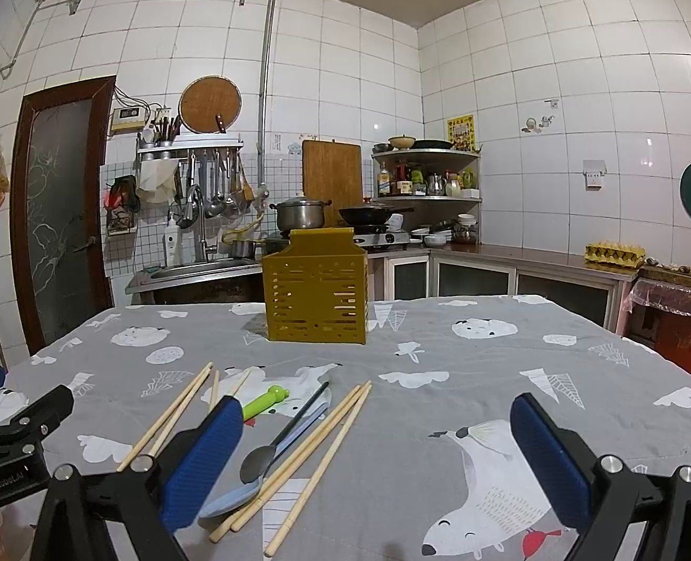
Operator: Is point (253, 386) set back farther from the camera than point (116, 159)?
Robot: No.
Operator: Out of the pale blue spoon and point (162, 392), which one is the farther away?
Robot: Point (162, 392).
